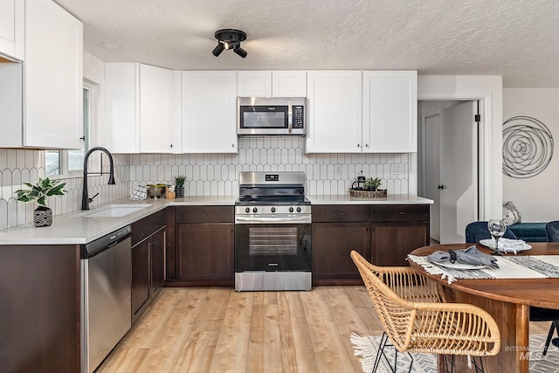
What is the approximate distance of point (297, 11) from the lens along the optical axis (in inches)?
103

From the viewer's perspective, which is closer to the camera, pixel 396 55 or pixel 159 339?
pixel 159 339

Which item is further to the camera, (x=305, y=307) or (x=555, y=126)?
(x=555, y=126)

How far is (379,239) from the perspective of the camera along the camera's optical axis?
4.04m

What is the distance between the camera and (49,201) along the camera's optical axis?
292cm

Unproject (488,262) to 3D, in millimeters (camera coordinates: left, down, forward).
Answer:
(-975, 354, 1830)

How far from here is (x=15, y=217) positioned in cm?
254

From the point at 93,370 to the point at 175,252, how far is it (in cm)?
179

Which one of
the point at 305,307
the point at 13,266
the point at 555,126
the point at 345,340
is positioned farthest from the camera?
the point at 555,126

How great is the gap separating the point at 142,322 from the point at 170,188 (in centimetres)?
169

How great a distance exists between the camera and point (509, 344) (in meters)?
1.70

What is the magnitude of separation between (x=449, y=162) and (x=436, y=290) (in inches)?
139

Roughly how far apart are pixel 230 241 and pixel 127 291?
1.40 meters

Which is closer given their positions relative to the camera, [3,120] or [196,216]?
[3,120]

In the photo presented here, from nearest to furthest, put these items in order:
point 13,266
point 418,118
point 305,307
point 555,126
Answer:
1. point 13,266
2. point 305,307
3. point 555,126
4. point 418,118

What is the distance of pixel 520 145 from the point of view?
553 centimetres

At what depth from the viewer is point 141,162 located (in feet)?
15.0

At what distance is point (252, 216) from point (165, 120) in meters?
1.39

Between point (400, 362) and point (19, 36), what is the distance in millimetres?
2905

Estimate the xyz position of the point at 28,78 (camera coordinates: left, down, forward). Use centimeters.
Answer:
(138, -59, 215)

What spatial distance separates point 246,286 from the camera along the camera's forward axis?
394 centimetres

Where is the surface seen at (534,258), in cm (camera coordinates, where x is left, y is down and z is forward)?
(-133, 37, 205)

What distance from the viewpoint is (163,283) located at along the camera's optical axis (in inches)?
152
